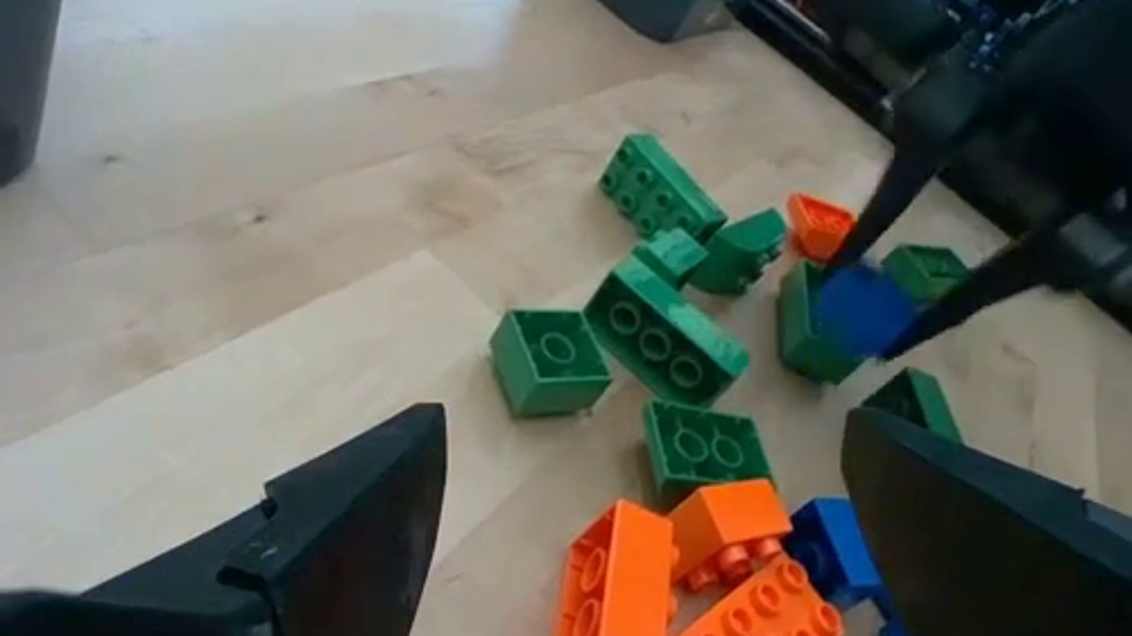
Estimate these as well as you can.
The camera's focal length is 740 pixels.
To bring the small blue block seen at (x=863, y=304) to the orange block seen at (x=616, y=603), is the motion to the right or to the left in the image?
Answer:
Left.
Does the small blue block seen at (x=863, y=304) come in wider than 6.9 centimeters?
Answer:
Nope.
